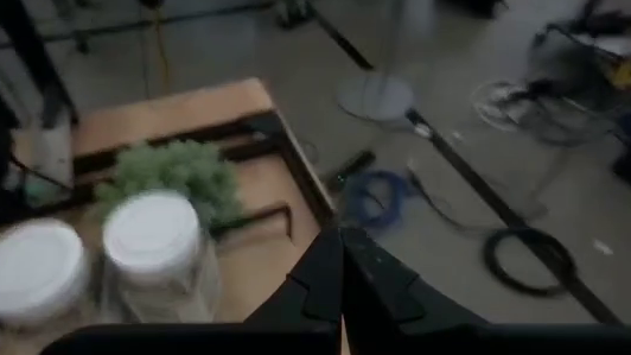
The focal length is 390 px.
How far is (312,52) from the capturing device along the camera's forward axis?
86.53 inches

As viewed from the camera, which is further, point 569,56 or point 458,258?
point 569,56

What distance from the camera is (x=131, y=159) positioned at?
1.202ft

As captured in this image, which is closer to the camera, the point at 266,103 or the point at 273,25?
the point at 266,103

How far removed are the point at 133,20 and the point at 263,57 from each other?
0.84 meters

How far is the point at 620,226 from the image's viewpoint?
150.5 centimetres

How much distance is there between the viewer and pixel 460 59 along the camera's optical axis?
2.25 meters

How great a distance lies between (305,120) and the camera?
1810mm

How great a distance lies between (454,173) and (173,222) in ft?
5.22

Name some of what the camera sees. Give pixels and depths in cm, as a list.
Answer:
- fuzzy green plant ball [169, 176]: 35.8 cm

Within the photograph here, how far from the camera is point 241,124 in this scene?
0.57 m

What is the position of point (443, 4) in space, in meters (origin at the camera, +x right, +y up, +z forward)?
(0.892, 1.216, 2.721)

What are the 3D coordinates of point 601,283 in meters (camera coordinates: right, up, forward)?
(0.981, -0.362, 1.340)

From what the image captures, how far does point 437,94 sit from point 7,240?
203.9 cm

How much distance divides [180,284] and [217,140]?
1.287ft

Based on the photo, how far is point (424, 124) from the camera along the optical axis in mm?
1850

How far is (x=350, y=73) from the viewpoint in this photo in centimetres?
209.0

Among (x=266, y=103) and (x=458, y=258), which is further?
(x=458, y=258)
